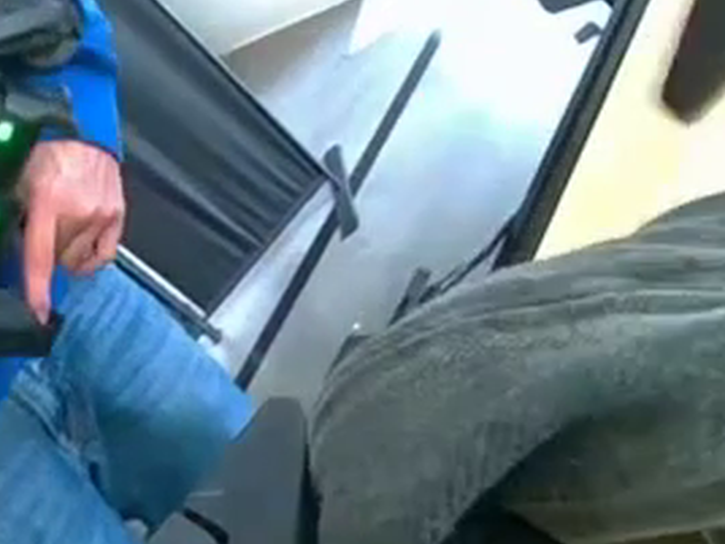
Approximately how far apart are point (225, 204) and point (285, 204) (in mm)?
182

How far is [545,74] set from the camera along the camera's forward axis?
6.881ft

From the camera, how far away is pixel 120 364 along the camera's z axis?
0.795m

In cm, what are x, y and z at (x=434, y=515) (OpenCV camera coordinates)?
(0.6, 2.0, 7.3)

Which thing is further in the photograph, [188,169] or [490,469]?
[188,169]

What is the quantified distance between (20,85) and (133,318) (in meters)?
0.395

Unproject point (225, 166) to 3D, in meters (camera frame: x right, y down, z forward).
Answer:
(-0.373, -0.283, 2.314)

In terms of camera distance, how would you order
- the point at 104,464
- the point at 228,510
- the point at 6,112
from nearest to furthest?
1. the point at 228,510
2. the point at 6,112
3. the point at 104,464

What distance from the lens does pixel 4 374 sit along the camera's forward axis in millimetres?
685

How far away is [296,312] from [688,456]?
81.98 inches

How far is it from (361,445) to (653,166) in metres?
0.351

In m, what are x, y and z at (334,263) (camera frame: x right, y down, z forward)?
(-0.080, -0.020, 2.189)

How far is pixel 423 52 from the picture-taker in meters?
2.621

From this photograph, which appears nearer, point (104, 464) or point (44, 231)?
point (44, 231)

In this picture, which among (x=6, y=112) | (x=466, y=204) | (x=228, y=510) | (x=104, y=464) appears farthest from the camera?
(x=466, y=204)

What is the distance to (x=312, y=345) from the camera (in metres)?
2.021

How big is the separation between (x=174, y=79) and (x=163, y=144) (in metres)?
0.167

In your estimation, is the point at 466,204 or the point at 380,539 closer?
the point at 380,539

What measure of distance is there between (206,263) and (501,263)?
1987mm

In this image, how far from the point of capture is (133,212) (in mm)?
2208

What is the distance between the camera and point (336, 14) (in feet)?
10.812

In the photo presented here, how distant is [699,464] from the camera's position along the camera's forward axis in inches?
3.66

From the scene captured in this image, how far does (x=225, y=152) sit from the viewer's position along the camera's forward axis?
230.3 centimetres
